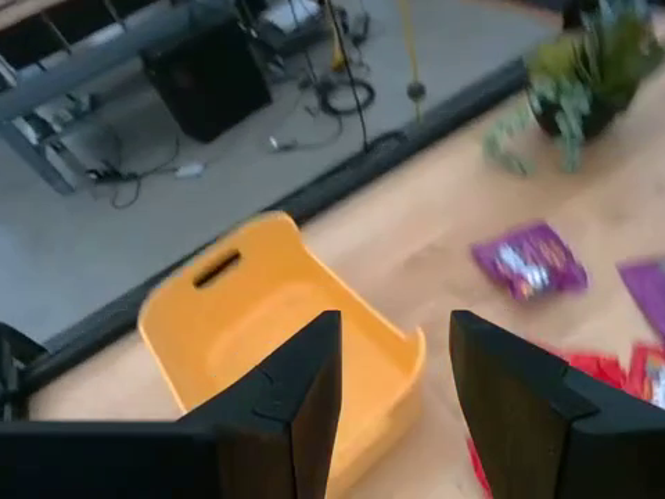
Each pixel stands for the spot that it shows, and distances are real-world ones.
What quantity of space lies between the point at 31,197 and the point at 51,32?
1.211m

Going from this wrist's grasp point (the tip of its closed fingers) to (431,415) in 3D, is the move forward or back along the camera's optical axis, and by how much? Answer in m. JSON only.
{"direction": "forward", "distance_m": 0.192}

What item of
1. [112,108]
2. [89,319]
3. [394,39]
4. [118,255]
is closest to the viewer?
[89,319]

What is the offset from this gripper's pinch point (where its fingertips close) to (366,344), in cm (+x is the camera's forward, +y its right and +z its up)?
(23.5, 1.1, -5.3)

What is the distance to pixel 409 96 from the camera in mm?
2038

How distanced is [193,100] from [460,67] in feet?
4.087

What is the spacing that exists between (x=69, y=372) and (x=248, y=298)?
0.635 ft

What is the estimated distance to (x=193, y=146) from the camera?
93.05 inches

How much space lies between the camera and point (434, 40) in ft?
7.497

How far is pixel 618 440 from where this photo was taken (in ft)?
0.157

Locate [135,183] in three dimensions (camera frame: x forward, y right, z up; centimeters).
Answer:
(230.8, -99.4, 33.2)

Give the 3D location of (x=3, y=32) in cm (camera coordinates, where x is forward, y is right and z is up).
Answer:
(159.8, -113.7, 75.0)

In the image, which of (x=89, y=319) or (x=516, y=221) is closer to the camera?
(x=516, y=221)

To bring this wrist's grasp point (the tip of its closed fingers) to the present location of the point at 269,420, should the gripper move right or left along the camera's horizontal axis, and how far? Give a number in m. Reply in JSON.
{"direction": "left", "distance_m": 0.023}

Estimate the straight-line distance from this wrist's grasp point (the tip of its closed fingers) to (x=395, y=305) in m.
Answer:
0.260

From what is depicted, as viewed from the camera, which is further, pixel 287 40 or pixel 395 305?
pixel 287 40

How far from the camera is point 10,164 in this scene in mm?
2917

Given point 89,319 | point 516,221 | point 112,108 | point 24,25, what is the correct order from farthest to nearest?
point 112,108
point 24,25
point 89,319
point 516,221

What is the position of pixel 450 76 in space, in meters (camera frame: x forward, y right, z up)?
(2.033, 0.544, 0.789)

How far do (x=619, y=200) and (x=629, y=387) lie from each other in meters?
0.170

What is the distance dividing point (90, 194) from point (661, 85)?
2.511 m

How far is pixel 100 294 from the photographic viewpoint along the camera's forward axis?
6.042 feet

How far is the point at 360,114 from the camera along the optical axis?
6.667 ft

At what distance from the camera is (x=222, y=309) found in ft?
1.254

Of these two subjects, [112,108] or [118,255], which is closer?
[118,255]

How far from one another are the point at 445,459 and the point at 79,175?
8.876 feet

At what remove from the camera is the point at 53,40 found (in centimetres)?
168.5
